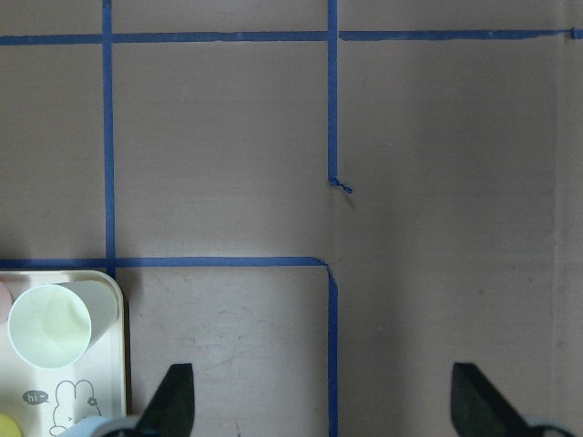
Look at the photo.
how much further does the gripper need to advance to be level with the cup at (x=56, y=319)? 27.4 centimetres
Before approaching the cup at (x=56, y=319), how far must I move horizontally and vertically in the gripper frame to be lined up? left: 26.5 centimetres, then down: 7.8 centimetres
